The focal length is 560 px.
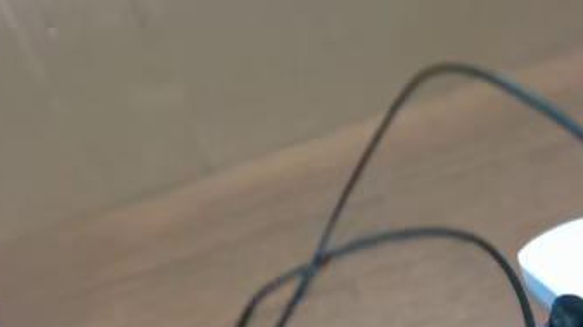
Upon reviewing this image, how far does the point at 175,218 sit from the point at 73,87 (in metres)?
0.195

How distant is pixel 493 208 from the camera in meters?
0.428

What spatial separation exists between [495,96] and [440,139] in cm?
8.6

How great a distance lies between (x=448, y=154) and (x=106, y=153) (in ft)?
1.296

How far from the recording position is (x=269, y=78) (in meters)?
0.627

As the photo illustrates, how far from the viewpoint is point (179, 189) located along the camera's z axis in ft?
2.220

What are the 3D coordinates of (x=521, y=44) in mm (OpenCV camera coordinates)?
(251, -131, 610)

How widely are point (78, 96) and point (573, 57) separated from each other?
54.6 cm

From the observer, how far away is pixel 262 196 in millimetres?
581

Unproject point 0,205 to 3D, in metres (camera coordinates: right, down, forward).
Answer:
(-0.365, 0.052, 0.698)

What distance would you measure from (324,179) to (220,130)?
0.511 ft

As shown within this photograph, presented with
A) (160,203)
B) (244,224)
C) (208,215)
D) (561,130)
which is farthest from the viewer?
(160,203)

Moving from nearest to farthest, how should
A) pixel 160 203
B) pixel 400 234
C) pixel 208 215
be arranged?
pixel 400 234 < pixel 208 215 < pixel 160 203

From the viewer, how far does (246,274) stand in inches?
18.63

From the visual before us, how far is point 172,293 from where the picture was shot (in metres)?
0.491

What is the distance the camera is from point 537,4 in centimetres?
59.1

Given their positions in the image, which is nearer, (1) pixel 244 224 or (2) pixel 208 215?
(1) pixel 244 224

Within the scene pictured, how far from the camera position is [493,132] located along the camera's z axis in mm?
520

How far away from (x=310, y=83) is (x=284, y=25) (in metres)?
0.073

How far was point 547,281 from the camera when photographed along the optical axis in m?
0.319

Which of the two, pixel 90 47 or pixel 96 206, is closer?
pixel 90 47

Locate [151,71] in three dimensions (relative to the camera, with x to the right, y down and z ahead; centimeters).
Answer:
(-15.9, -10.4, 62.5)

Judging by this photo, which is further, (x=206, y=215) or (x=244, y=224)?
(x=206, y=215)
